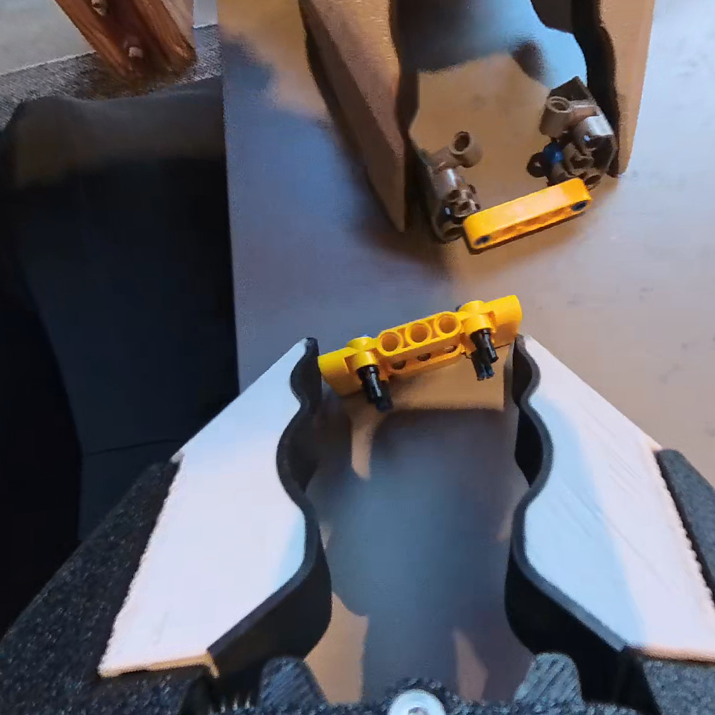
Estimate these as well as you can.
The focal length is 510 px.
[request] How far does the surface at <264, 475> lie from the point of view of this shot (mm)?
[reply] ~89 millimeters
[request] How far does the surface at <393, 690> lie from the point of view of this shot (mm)?
[reply] ~129 millimeters
[request] How far does the surface at <657, 366> lie from the point of view of this shot (mm)?
[reply] ~141 millimeters
[request] How far does the surface at <104, 16> lie from the point of view of this shot (mm)?
[reply] ~1096 millimeters
[request] How far does the surface at <434, 626> lie from the point of view of this shot (mm)?
[reply] ~133 millimeters
[request] How far does the surface at <366, 542> lie from the point of view of this shot (mm)?
[reply] ~145 millimeters
[request] The surface at <41, 251> is how far from the camera (mm)?
[reply] ~318 millimeters
[request] how far apart the surface at <264, 475> and the surface at <657, 366>
Answer in mm.
[reply] ~119 millimeters
